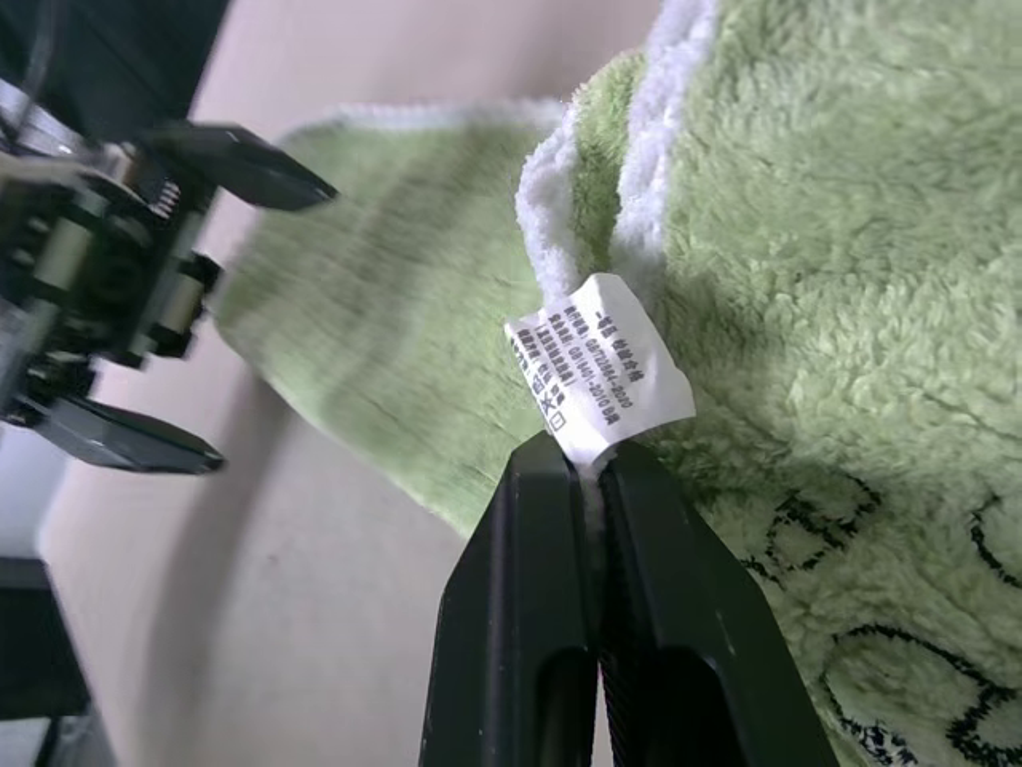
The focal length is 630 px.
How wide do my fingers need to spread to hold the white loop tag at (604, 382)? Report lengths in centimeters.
Probably around 1.8 cm.
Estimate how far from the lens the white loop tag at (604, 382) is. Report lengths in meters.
Around 0.081 m.
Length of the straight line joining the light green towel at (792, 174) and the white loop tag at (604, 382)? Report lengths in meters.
Somewhere around 0.036 m.
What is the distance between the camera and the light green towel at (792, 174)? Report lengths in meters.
The camera is 0.081 m from the light green towel at (792, 174).
